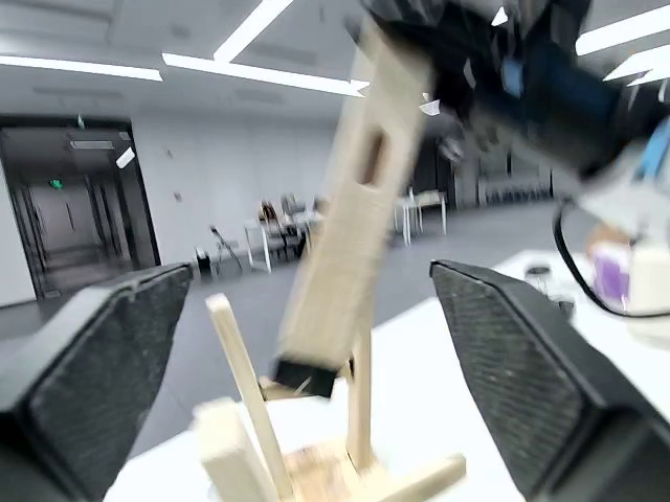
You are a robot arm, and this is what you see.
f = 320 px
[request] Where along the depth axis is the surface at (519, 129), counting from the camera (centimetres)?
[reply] 21.3 cm
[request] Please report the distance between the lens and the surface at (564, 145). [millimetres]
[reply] 214 mm
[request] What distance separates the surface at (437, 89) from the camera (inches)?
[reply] 8.0 in
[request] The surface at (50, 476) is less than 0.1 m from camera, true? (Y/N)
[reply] Y
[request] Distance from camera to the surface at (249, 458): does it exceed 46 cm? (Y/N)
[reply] N
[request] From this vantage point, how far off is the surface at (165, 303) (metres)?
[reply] 0.090 m
